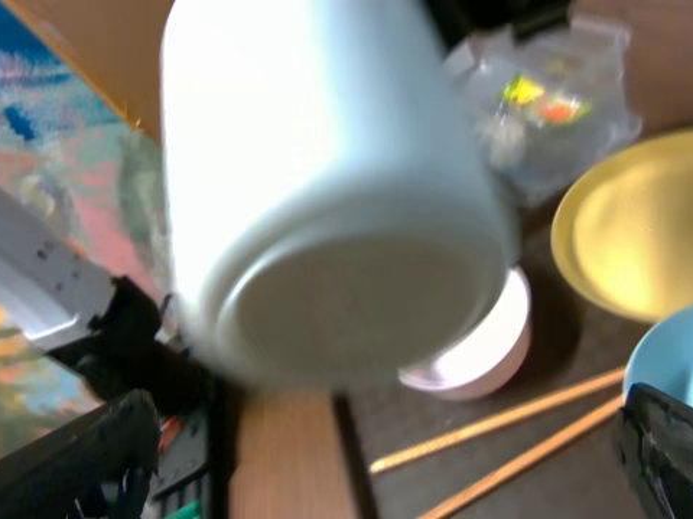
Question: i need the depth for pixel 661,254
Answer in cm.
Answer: Maybe 33.1 cm.

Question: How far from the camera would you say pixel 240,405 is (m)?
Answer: I'd estimate 0.483 m.

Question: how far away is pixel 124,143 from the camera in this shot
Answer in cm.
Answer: About 108.0 cm.

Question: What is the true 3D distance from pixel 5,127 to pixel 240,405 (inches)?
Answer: Around 35.6 in.

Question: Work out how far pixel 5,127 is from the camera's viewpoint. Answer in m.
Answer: Approximately 1.014 m.

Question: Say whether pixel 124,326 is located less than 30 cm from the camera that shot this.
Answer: no

